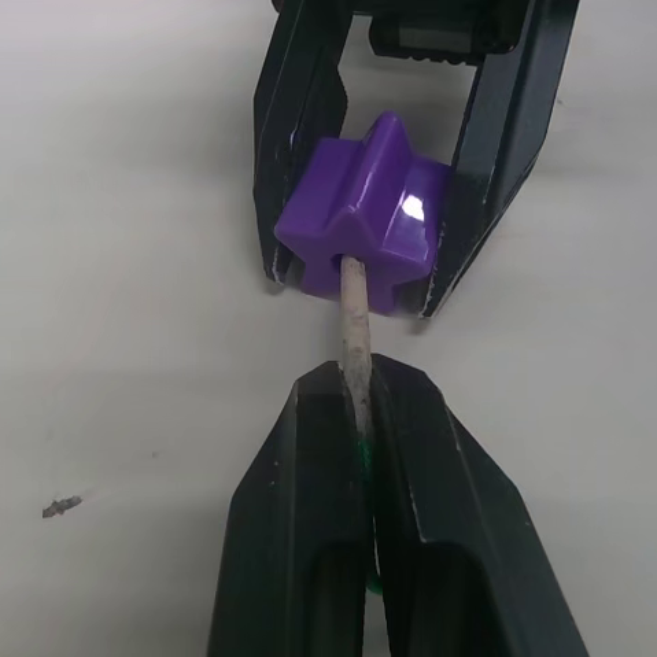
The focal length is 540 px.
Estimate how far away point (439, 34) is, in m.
0.123
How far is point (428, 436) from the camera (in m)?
0.068
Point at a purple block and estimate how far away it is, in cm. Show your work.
Location: (369, 213)
Edges: (303, 178), (436, 249)
Span in the image = sqrt((436 - 303)^2 + (249 - 178)^2) = 151 px
Real span: about 3.3 cm
Distance = focal length * real span / span in the image = 540 * 3.3 / 151 = 11.8 cm
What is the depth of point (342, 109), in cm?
14.0
